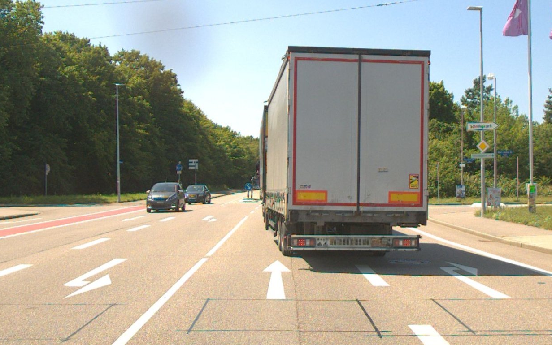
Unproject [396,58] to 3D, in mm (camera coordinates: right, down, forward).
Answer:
(2049, -1856, 12298)

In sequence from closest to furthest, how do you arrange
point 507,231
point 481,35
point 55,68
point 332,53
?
point 332,53 < point 507,231 < point 481,35 < point 55,68

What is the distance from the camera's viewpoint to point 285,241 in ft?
50.6

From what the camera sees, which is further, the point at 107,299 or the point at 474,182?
the point at 474,182

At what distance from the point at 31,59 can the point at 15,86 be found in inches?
102

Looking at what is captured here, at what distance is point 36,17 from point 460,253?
55133 millimetres

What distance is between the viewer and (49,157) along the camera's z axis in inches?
2557

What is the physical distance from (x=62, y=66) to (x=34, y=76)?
2467mm

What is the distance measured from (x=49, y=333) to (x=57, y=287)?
3305 mm

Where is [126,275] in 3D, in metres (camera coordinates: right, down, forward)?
(-2.42, 1.59, 11.74)

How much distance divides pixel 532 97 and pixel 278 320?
1087 inches

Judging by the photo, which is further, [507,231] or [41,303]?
[507,231]

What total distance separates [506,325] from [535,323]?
1.10 ft

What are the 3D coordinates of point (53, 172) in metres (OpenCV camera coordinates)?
(-20.07, -0.01, 65.96)

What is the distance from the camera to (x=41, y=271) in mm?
12159

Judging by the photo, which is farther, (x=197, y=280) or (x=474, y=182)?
(x=474, y=182)

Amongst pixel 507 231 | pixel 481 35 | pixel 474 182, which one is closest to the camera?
pixel 507 231

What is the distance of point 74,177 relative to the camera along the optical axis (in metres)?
69.2

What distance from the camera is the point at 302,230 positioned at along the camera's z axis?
1551 centimetres

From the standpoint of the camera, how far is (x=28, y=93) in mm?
62312

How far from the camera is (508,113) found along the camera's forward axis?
63347 millimetres

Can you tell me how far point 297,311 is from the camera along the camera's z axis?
8.48 meters

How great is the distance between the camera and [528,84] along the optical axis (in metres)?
32.4
